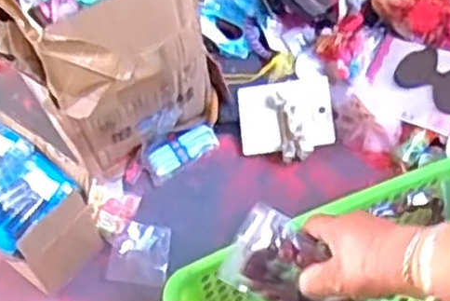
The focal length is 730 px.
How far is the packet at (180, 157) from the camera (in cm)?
80.4
